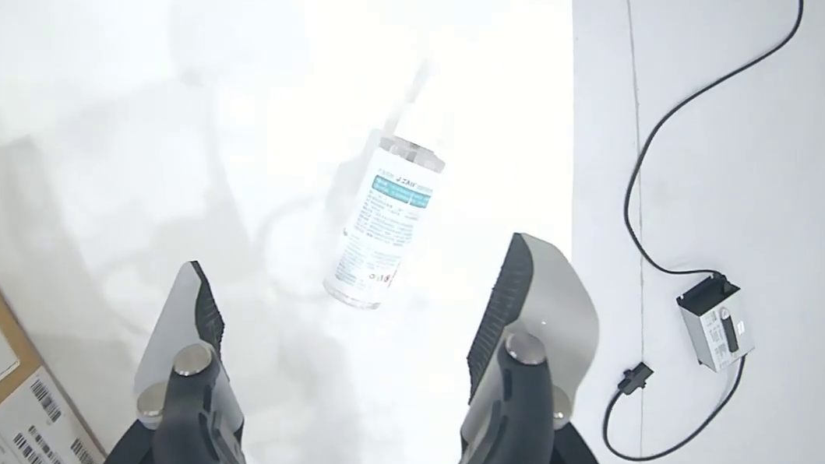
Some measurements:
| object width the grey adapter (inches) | 6 |
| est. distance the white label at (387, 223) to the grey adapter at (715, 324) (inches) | 47 |
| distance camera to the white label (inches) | 8 |
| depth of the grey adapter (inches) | 37 |
